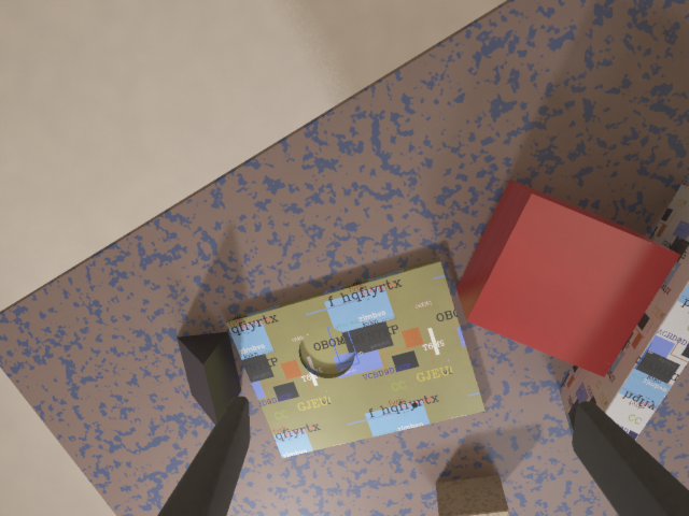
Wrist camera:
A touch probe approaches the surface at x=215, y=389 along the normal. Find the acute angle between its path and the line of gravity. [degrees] Approx. 89°
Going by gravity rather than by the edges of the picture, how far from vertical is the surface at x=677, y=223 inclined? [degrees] Approx. 10°
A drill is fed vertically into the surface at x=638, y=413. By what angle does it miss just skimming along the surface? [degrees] Approx. 80°
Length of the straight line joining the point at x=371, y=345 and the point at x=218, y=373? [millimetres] Approx. 113 millimeters
